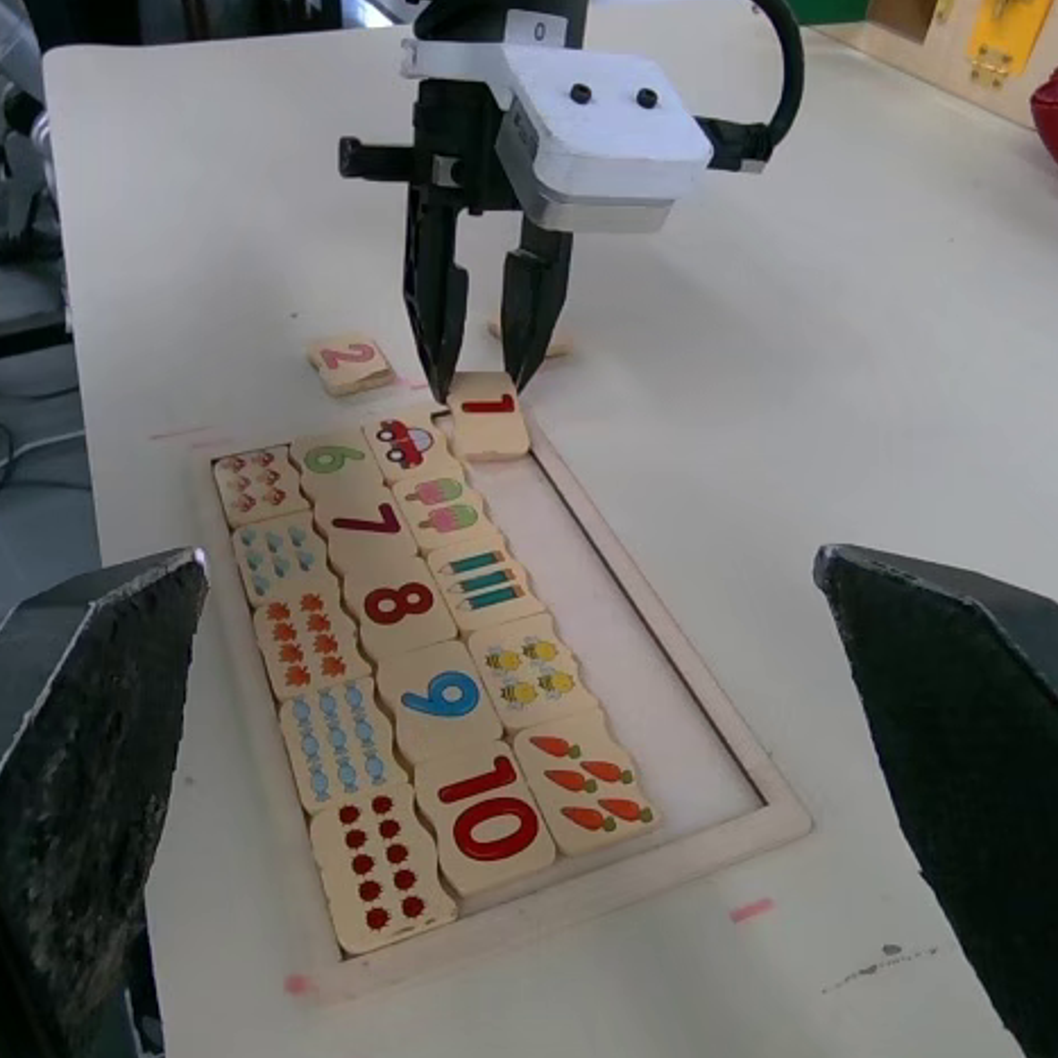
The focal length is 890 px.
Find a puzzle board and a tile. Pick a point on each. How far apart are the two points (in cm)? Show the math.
Puzzle board: at (612, 728), depth ≈ 24.2 cm
Tile: at (476, 798), depth ≈ 22.5 cm
Offset in the image plane ≈ 4.1 cm
Depth offset = 24.2 − 22.5 = 1.7 cm
Total distance = √(offset in the image plane² + depth offset²) = √(4.1² + 1.7²) = 4.4 cm
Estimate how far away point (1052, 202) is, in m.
0.48
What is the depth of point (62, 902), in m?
0.06
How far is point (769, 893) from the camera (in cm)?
20.9
